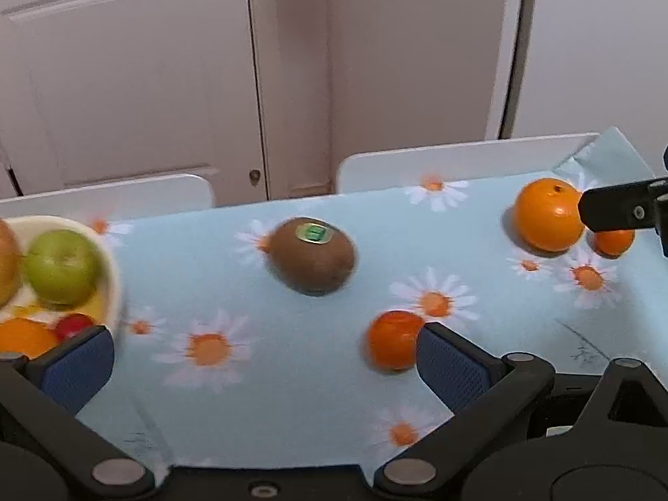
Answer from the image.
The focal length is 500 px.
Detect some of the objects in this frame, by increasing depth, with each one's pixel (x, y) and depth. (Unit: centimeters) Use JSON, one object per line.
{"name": "orange fruit", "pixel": [391, 337], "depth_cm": 27.1}
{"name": "small red fruit", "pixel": [67, 327], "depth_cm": 28.6}
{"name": "green apple", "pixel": [63, 267], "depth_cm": 31.1}
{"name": "brown kiwi", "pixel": [312, 257], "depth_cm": 32.1}
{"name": "orange fruit", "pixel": [613, 243], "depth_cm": 32.2}
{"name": "orange fruit", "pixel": [546, 216], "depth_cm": 32.5}
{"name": "white chair", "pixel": [411, 167], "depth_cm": 40.4}

